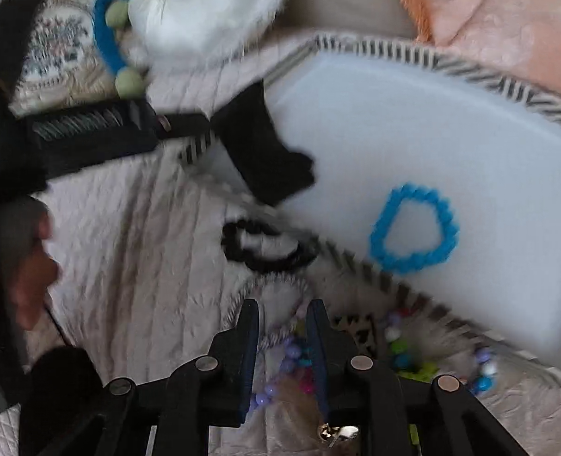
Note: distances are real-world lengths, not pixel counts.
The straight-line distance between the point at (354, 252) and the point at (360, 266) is 38 millimeters.
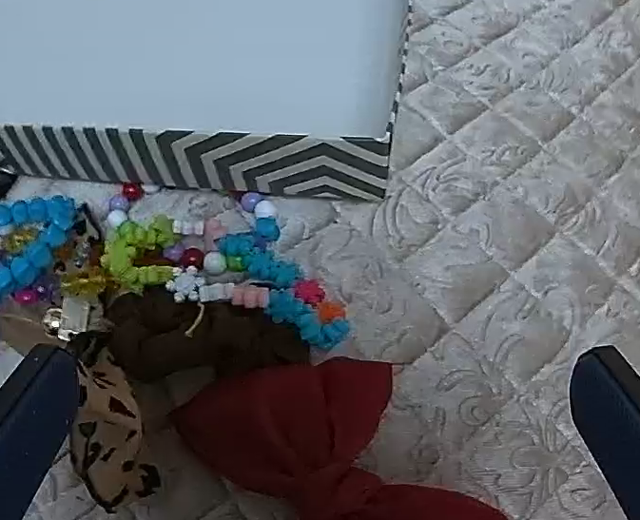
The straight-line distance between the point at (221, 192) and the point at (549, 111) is 165 millimeters.
